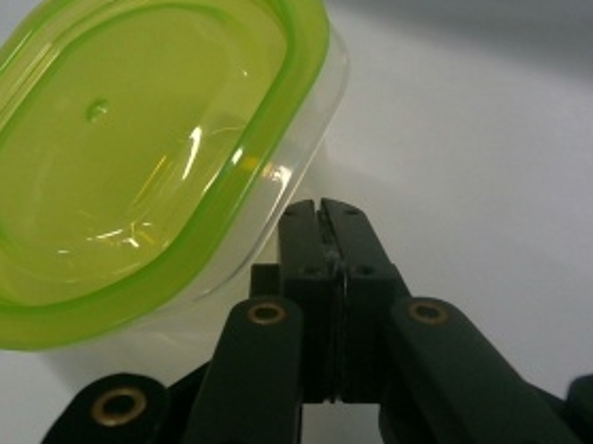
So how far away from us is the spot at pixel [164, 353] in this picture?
13.6 cm

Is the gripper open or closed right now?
The gripper is closed.

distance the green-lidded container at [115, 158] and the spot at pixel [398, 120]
10.1 cm

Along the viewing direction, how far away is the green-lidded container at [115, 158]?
16.7 cm

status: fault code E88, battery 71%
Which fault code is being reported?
Fault code E88

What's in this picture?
A clear plastic container with a translucent green lid sits on a pale surface next to a black gripper.

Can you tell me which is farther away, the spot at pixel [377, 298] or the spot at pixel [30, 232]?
the spot at pixel [30, 232]

